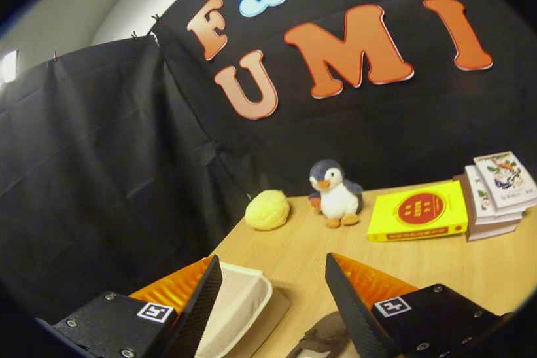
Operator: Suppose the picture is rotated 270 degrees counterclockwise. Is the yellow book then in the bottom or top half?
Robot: Bottom.
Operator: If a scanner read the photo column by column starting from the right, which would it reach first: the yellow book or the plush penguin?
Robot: The yellow book.
